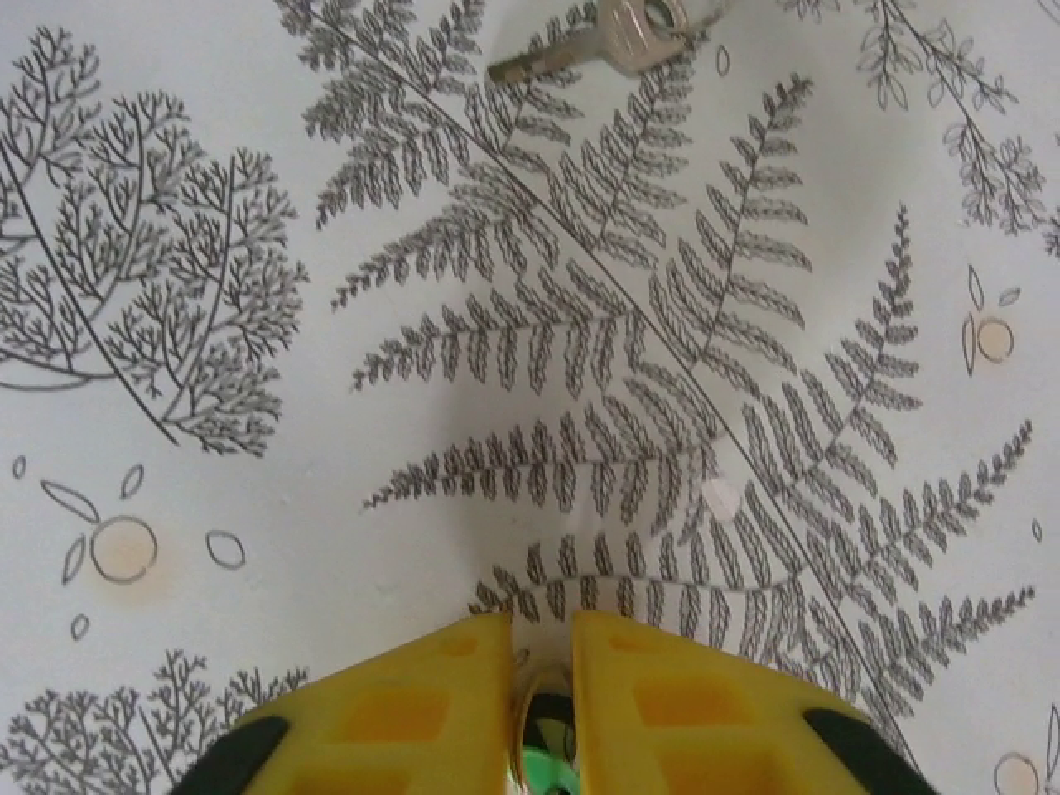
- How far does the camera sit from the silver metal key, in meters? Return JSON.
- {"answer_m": 0.109}
